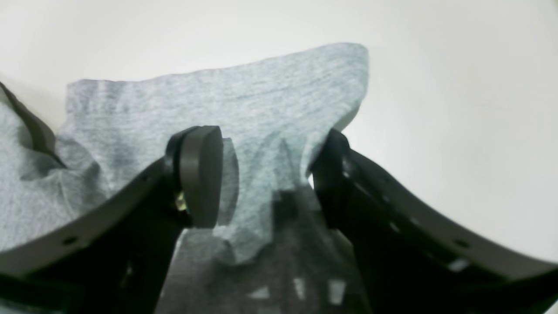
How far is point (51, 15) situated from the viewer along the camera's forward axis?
0.458 feet

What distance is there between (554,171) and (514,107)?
0.102 ft

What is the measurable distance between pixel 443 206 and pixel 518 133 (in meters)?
0.045

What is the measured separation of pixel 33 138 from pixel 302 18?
16.2 centimetres

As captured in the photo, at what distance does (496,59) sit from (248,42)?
115 millimetres

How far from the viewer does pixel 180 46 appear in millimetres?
127

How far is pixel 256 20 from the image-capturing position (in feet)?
0.401

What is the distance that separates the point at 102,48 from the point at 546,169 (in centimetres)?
22.5

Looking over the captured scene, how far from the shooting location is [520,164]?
10.1 centimetres

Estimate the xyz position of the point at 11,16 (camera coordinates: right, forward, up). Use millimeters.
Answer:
(-167, 144, 88)

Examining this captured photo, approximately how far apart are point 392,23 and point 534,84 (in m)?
0.067

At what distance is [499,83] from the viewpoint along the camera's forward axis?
10.5 centimetres

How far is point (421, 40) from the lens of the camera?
0.111m

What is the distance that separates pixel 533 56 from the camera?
10.4 cm

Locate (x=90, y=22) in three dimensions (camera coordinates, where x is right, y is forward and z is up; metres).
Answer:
(-0.109, 0.135, 0.078)

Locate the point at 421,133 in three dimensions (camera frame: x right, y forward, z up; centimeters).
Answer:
(6.4, 10.8, 1.1)

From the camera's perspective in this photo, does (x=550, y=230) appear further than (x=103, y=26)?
No

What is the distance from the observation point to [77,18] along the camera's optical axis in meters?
0.137

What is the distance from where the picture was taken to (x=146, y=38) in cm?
12.9
